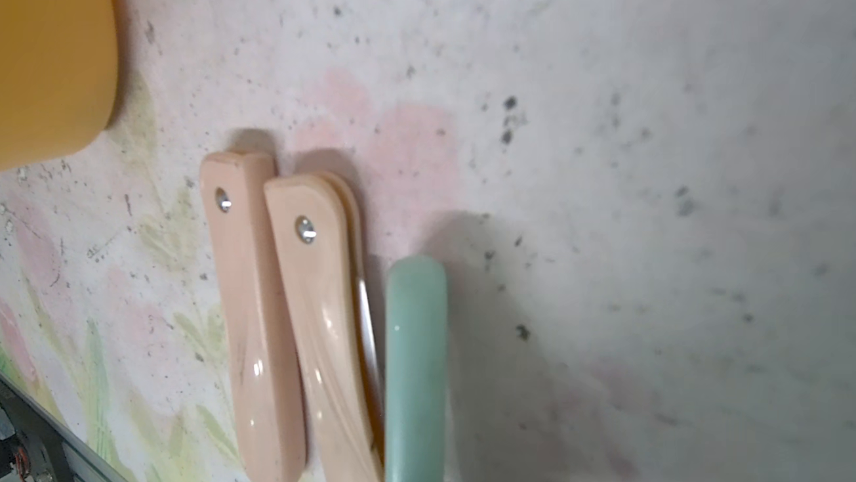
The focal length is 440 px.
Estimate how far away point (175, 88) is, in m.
0.120
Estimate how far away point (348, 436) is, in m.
0.104
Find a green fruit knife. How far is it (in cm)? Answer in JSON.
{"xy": [414, 366], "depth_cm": 7.7}
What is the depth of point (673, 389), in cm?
7.0
